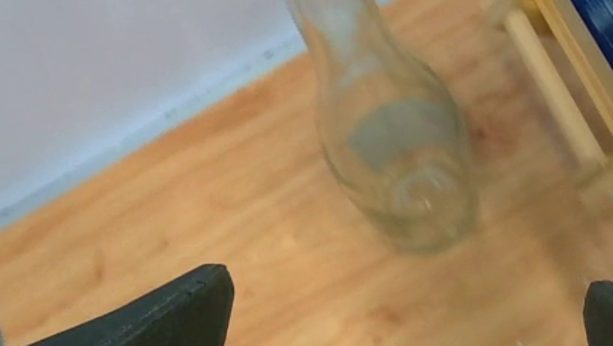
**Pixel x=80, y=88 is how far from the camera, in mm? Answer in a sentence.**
From where the picture was taken, pixel x=80, y=88 is about 521 millimetres away.

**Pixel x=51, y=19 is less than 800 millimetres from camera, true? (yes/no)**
yes

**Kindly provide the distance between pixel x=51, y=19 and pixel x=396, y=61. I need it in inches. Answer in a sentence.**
Measured in 3D, the distance from pixel x=51, y=19 to pixel x=396, y=61 is 11.4 inches.

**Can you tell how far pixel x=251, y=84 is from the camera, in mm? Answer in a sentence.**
The range from the camera to pixel x=251, y=84 is 557 millimetres.

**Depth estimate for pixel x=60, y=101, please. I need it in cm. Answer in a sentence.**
The distance between the lens and pixel x=60, y=101 is 52.4 centimetres.

